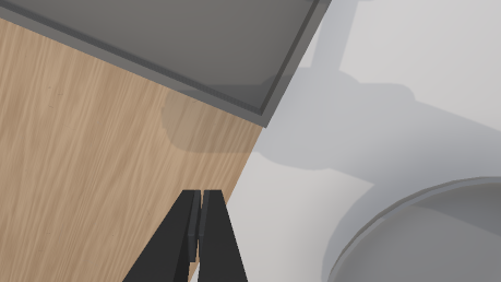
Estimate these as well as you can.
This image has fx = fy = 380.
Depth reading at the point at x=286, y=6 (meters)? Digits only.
0.206
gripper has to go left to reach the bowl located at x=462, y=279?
no
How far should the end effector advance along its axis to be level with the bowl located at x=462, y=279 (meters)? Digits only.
0.096
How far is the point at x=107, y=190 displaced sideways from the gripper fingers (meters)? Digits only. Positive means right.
-0.070
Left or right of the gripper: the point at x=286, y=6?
right
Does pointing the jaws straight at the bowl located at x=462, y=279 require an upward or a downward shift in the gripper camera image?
down
